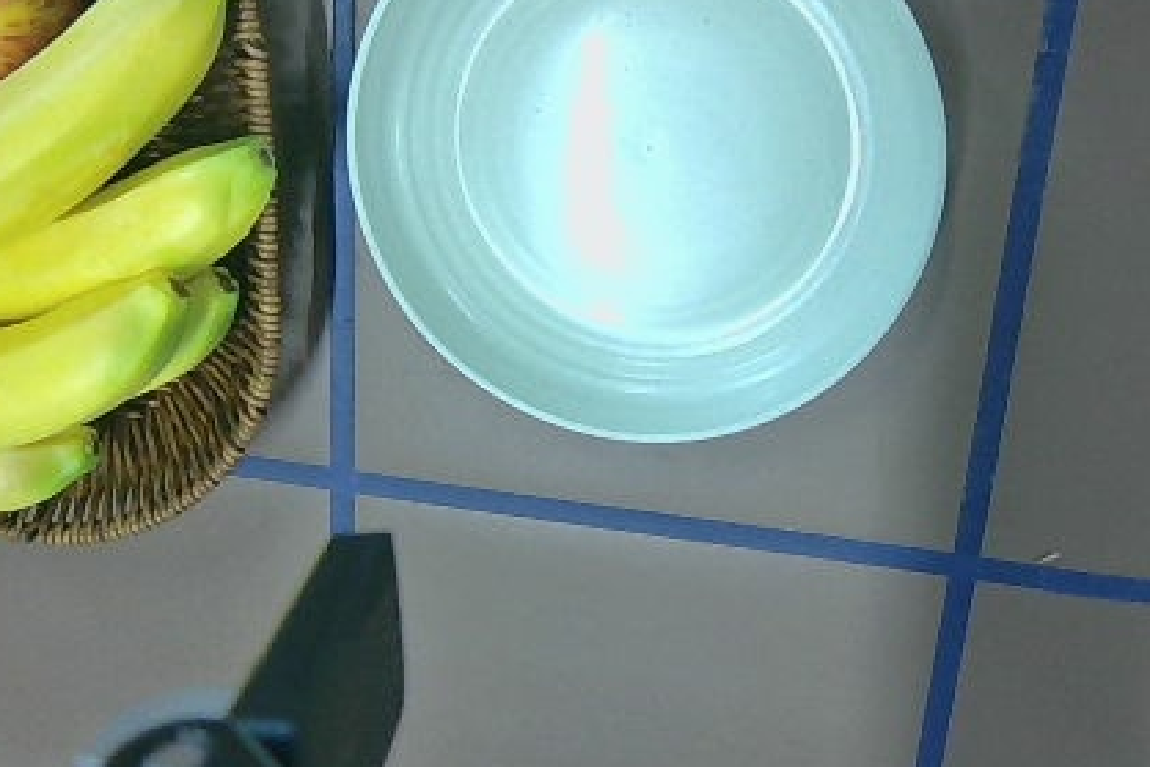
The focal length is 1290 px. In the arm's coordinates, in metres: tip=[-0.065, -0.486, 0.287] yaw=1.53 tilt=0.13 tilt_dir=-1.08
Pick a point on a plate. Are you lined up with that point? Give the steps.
Plate: at (647, 116)
Where the gripper would land: (836, 135)
Error right in the picture ≈ -0.062 m
Error up in the picture ≈ 0.006 m
Picture right, in the arm's axes = (cos(yaw), sin(yaw)) = (cos(1.53), sin(1.53)) = (0.041, 0.999)
Picture up, in the arm's axes = (-sin(yaw), cos(yaw)) = (-0.999, 0.041)
Move = error right × picture right + error up × picture up = -0.062 × (0.041, 0.999) + 0.006 × (-0.999, 0.041) = (-0.009, -0.062) m
New position = tip + move = (-0.065, -0.486) + (-0.009, -0.062) = (-0.074, -0.548) m
Distance to move = √((-0.009)² + (-0.062)²) = 0.063 m
Lined up (within 0.02 m)? 0.063 ≥ 0.02, so no
